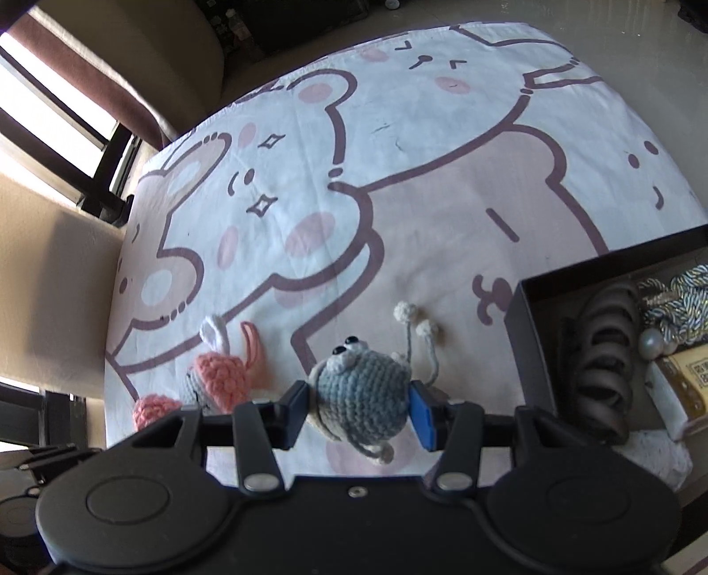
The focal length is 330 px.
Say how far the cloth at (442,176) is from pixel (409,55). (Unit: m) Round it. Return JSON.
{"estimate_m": 0.23}
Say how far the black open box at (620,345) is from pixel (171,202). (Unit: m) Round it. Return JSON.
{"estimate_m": 0.49}
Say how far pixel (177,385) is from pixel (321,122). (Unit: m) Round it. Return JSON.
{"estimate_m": 0.31}
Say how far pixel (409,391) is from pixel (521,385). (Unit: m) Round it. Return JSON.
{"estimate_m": 0.10}
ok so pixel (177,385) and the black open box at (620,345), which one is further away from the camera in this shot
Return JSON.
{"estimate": "pixel (177,385)"}
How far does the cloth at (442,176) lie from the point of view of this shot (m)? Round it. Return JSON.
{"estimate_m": 0.25}
